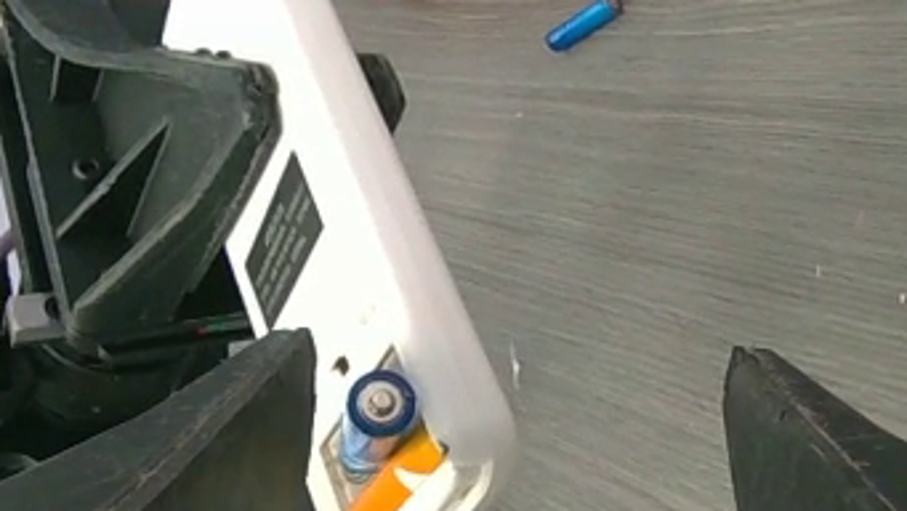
Relative to the end effector, the blue battery seen at (x=381, y=413) falls on the left.
